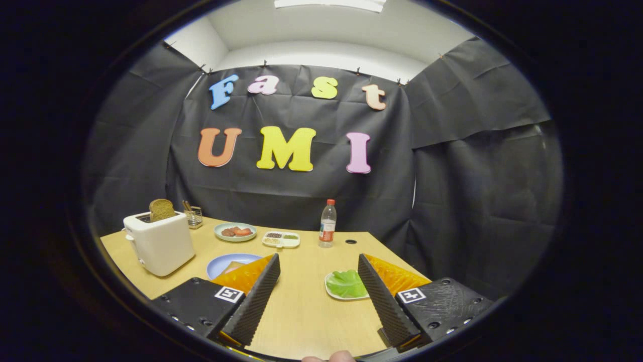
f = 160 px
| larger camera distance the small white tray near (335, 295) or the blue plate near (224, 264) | the blue plate |
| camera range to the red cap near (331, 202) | 660 mm |
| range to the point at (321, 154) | 1031 mm |
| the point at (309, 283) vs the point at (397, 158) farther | the point at (397, 158) |
